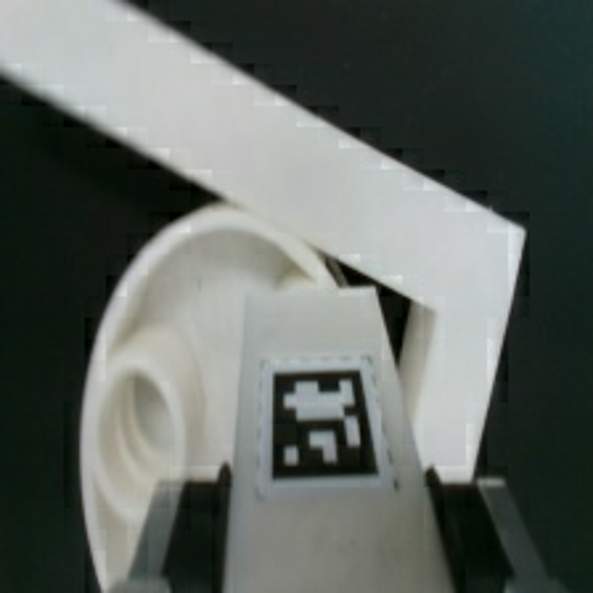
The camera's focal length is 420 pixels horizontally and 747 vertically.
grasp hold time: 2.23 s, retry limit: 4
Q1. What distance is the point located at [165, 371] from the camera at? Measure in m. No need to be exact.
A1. 0.14 metres

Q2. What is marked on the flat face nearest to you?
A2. A black-and-white pixel-like square code

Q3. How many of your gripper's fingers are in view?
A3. Two fingers

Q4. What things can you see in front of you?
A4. I can see a round white part with a socket, a white angled bar, and a white block with a square marker on it between my gripper fingers.

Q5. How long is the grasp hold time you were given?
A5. The grasp hold time is 2.23 s.

